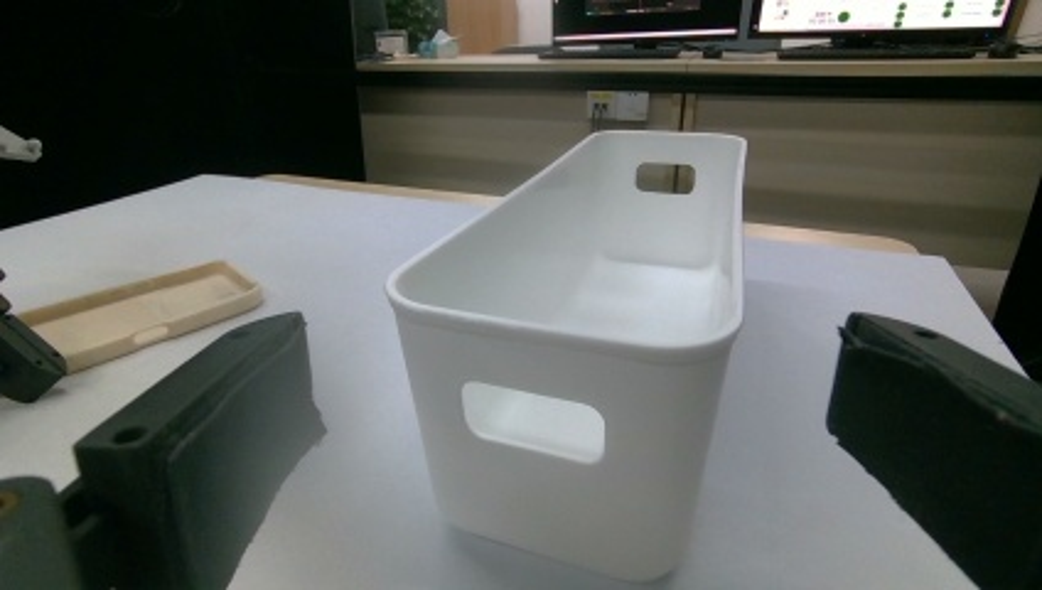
The true width of the long white bin is 3.5in.
